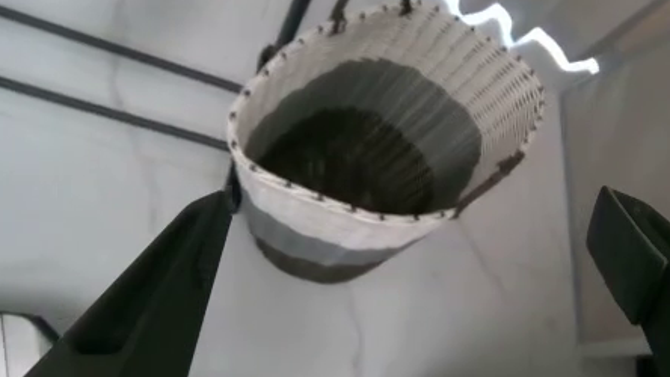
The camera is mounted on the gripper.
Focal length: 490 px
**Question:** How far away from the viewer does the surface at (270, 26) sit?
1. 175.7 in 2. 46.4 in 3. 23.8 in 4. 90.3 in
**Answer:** 2. 46.4 in

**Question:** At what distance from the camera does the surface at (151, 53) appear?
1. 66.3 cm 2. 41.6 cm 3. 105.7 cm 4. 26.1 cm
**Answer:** 3. 105.7 cm

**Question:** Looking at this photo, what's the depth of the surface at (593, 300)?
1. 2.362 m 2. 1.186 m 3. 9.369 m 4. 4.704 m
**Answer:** 2. 1.186 m

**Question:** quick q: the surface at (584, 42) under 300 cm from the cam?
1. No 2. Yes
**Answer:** 2. Yes

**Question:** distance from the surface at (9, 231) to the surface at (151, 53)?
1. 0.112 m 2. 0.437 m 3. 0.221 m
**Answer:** 2. 0.437 m

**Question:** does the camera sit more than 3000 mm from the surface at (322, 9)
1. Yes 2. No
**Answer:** 2. No

